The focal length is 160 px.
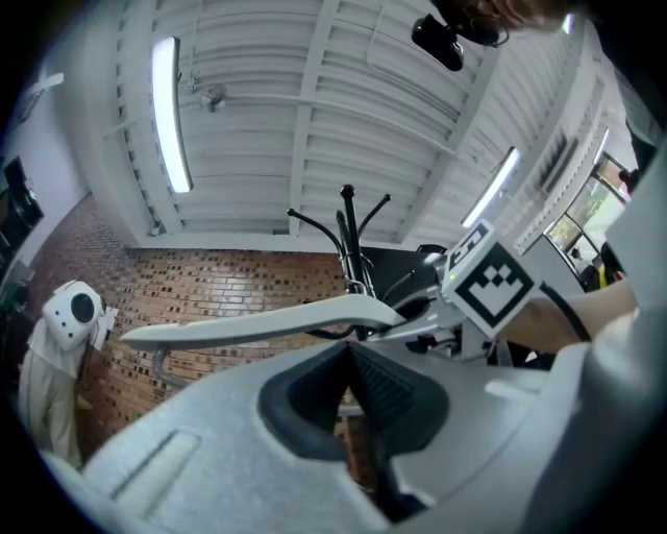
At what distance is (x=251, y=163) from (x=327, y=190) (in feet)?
2.535

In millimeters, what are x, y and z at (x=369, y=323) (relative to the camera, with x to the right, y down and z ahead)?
(33, 65, 168)

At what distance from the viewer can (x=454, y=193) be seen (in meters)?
1.681

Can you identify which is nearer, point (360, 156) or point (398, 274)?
point (398, 274)

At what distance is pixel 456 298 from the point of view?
0.106 meters

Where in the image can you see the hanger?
[261, 320]

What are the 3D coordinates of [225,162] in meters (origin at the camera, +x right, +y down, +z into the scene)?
(-1.041, -0.947, 1.089)

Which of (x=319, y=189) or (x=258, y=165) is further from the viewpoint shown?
(x=319, y=189)

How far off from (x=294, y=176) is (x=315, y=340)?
1326 millimetres

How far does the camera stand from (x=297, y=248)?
1553mm

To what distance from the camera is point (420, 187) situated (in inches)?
63.13

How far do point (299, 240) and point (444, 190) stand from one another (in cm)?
185.6

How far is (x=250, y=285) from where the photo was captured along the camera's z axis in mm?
1187

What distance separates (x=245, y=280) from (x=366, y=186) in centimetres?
146.8

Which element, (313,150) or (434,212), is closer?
(313,150)

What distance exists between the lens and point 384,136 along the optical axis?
1.146m

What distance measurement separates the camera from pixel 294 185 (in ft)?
4.174

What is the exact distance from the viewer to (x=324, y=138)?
111.2 centimetres
